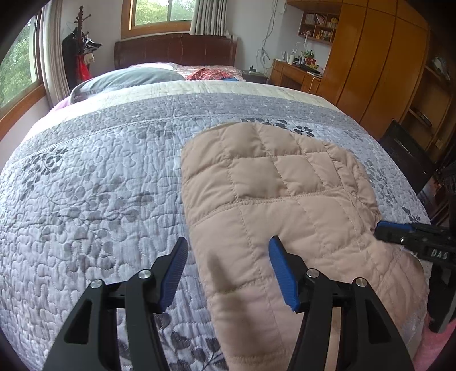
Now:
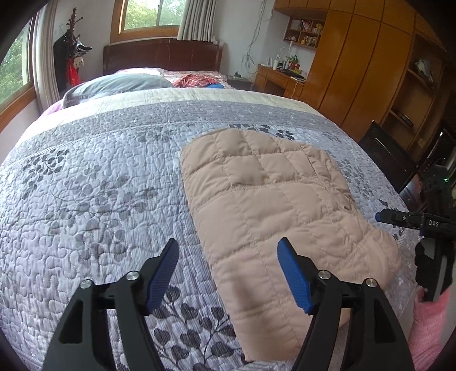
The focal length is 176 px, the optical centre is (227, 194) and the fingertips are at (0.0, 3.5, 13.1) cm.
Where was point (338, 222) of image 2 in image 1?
[366, 248]
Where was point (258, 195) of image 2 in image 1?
[272, 213]
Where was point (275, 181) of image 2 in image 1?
[293, 192]
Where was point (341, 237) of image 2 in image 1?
[369, 269]
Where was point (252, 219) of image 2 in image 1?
[262, 247]
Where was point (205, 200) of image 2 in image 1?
[204, 214]
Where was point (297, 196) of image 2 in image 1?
[321, 215]
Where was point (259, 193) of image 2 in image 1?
[273, 209]
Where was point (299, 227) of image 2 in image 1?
[321, 259]
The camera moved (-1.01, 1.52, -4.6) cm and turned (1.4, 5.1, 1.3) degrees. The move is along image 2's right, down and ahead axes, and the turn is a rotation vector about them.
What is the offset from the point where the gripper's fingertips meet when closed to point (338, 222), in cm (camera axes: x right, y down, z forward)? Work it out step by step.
In image 1: (366, 248)
Lens distortion: too large to triangulate
Estimated depth: about 16.9 cm
Right of the camera: about 12.6 cm
Down from the camera: about 3.1 cm
From the fingertips = (right, down, depth) - fingertips = (12.6, 3.1, 16.9) - (0.0, 3.5, 13.1) = (12.6, -0.4, 3.8) cm
Between the fingers? no
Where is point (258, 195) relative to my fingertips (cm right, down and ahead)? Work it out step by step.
In image 1: (272, 213)
Lens distortion: small
Without the rotation = (272, 213) rotated by (-1.4, -5.1, -1.3) degrees = (256, 216)
Disparity in y = 216 - 195 = 21 px
Pixels from centre = 216 - 194 = 22 px
Depth = (focal length * move down - pixels from centre * move ahead) / disparity = (176 * 1.52 - 22 * (-4.6)) / 21 = (267.52 - (-101.2)) / 21 = 368.72 / 21 = 17.6 cm
Right of the camera = (x - centre x) * depth / focal length = (258 - 227) * 17.6 / 176 = 3.1 cm
Down from the camera = (y - centre y) * depth / focal length = (195 - 194) * 17.6 / 176 = 0.1 cm
From the fingertips = (right, down, depth) - fingertips = (3.1, 0.1, 17.6) - (0.0, 3.5, 13.1) = (3.1, -3.4, 4.5) cm
Between the fingers? no
